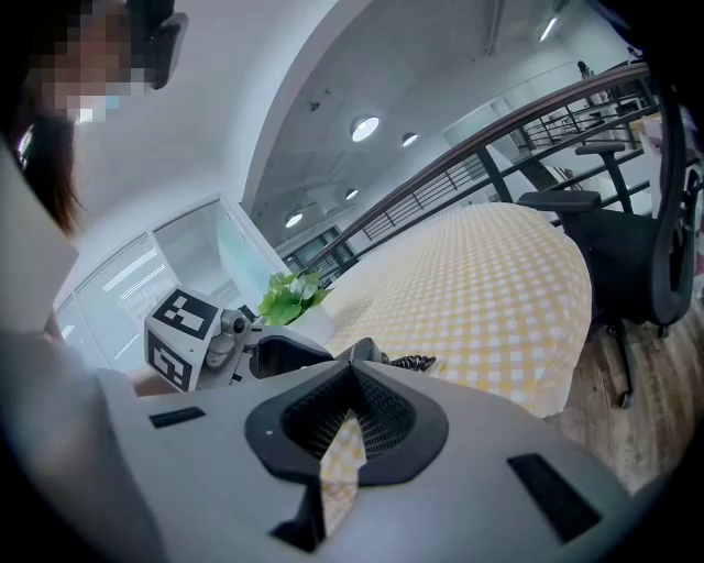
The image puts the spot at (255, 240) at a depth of 1.8 metres.
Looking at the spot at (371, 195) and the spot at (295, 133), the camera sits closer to the spot at (295, 133).
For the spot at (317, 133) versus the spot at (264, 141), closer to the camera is the spot at (264, 141).
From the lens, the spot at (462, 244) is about 0.3 metres away.
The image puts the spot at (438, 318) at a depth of 0.2 metres.
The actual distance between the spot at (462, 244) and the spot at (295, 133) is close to 3.5 metres.
